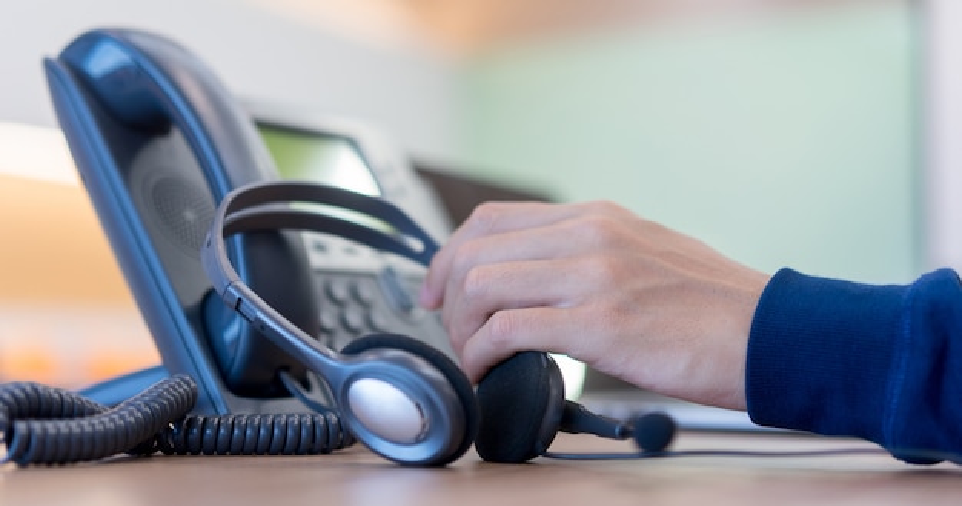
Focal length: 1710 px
The range from the camera to the telephone is 84.7 centimeters.
Of the spot at pixel (x=919, y=346) and the spot at pixel (x=146, y=129), the more distant from the viewpoint is the spot at pixel (x=146, y=129).
Along the camera's viewing axis, the black ear cushion at (x=441, y=366) is 66.4 centimeters out.
In this photo, of the spot at pixel (x=394, y=280) and the headset, the more distant one is the spot at pixel (x=394, y=280).
